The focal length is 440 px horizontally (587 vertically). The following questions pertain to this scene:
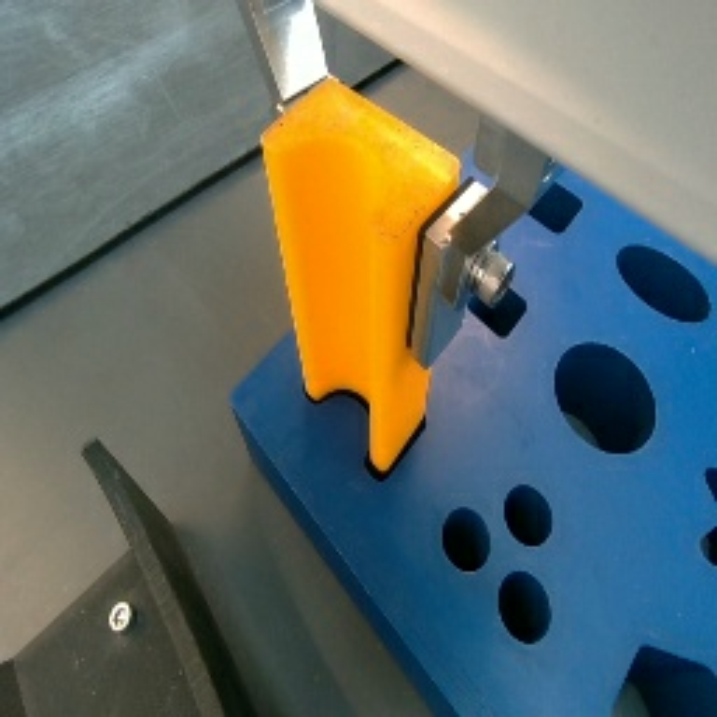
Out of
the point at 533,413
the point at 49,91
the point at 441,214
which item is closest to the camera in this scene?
the point at 441,214

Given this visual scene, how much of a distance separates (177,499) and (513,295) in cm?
19.2

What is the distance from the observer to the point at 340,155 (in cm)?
12.4

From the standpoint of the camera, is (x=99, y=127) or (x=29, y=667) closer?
(x=29, y=667)

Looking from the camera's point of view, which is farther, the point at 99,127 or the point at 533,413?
the point at 99,127

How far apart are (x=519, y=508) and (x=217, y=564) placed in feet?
0.47

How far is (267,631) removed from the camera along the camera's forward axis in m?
0.20

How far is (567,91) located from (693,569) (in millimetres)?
161

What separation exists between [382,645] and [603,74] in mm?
189

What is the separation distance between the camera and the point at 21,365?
270mm

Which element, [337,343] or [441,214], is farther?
[337,343]

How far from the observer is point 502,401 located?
0.634ft

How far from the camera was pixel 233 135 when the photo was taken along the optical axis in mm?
335

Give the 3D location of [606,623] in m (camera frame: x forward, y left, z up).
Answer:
(0.154, -0.091, -0.071)

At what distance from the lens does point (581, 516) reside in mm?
170

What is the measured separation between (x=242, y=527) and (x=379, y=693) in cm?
8.8

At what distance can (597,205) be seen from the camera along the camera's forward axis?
0.24 m

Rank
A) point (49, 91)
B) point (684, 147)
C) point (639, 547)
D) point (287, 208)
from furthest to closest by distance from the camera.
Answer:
point (49, 91) → point (639, 547) → point (287, 208) → point (684, 147)

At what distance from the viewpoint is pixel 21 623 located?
207 mm

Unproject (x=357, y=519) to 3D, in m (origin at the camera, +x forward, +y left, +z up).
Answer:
(0.173, -0.003, -0.048)

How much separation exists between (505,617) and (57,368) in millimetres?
274

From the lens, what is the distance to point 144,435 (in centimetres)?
24.7

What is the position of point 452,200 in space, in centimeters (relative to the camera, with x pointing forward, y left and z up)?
(11.2, -2.6, 3.1)
